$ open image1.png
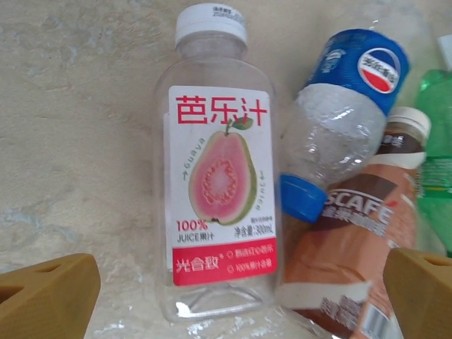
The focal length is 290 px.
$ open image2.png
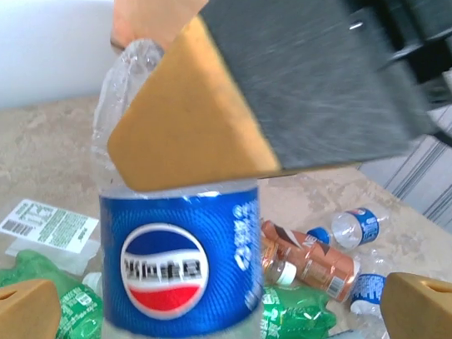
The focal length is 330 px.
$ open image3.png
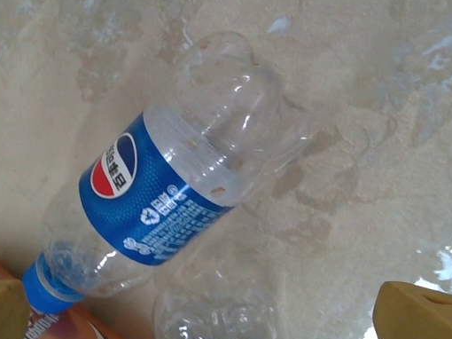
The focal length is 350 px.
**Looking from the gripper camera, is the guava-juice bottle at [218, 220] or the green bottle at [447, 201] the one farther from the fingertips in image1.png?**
green bottle

